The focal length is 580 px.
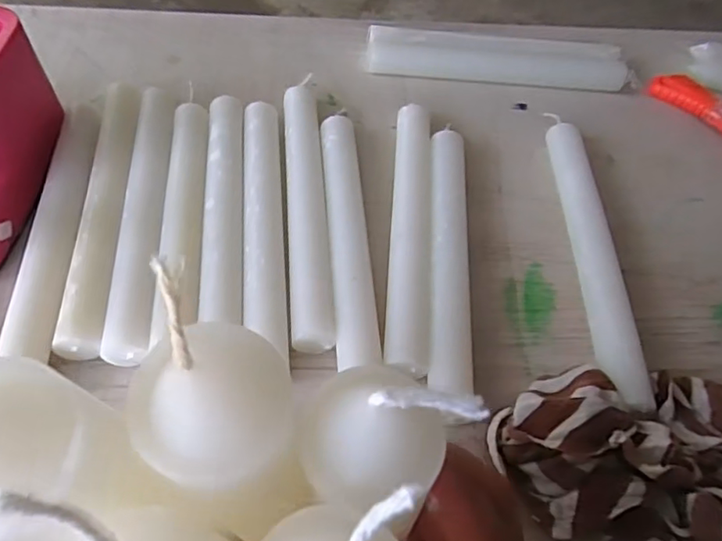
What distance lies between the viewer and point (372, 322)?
15.34 inches

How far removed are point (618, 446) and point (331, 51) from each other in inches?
17.64

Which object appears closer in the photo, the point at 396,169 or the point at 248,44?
the point at 396,169

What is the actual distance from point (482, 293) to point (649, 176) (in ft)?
0.712

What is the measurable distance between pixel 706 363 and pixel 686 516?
12.9cm

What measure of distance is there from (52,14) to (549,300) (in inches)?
22.62

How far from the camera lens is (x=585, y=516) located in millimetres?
333

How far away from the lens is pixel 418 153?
482mm

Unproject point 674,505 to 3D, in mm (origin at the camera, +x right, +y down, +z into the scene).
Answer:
(182, 136, 334)

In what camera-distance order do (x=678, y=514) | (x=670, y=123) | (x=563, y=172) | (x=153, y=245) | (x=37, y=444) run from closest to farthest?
(x=37, y=444) < (x=678, y=514) < (x=153, y=245) < (x=563, y=172) < (x=670, y=123)

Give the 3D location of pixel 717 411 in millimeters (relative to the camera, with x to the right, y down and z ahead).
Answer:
(230, 91, 372)

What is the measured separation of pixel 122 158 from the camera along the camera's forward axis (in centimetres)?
45.3

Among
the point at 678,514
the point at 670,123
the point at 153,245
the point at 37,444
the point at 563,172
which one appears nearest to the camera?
the point at 37,444

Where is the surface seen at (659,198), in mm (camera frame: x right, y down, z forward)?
(262, -63, 504)

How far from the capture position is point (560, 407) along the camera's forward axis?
0.346 meters

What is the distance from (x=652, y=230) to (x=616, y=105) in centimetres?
14.3

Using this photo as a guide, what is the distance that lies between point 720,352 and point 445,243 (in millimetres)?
214

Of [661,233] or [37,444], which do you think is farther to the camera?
[661,233]

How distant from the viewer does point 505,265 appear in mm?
447

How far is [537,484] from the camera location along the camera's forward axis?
34.3cm

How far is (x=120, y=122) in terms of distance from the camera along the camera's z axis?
474mm

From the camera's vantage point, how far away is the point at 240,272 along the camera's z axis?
1.315 ft

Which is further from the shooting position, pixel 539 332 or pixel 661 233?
pixel 661 233
